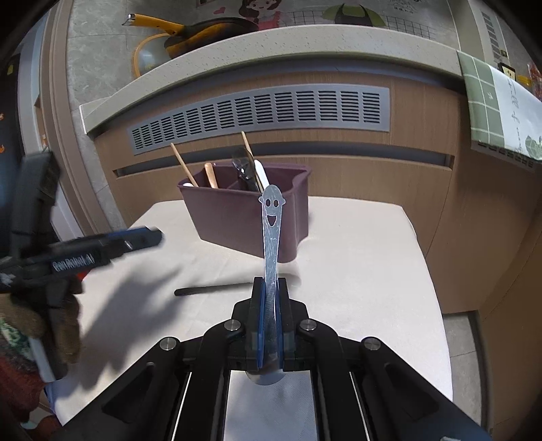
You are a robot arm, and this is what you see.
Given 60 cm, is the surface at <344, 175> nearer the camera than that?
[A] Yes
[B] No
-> [A] Yes
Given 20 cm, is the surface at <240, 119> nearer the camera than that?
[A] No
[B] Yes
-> [A] No
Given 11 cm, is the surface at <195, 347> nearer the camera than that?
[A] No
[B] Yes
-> [B] Yes
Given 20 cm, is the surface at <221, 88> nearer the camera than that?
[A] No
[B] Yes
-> [A] No
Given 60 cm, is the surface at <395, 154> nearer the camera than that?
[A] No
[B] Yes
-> [B] Yes
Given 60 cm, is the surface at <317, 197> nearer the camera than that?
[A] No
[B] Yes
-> [B] Yes
